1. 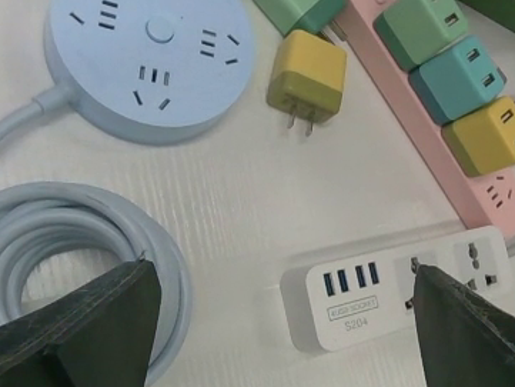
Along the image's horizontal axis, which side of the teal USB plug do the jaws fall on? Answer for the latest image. left
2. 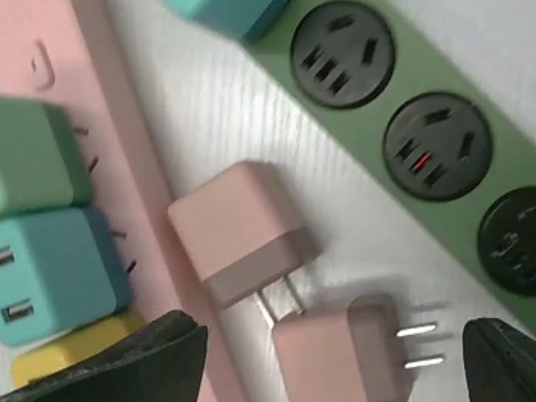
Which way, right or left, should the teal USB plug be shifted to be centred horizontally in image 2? right
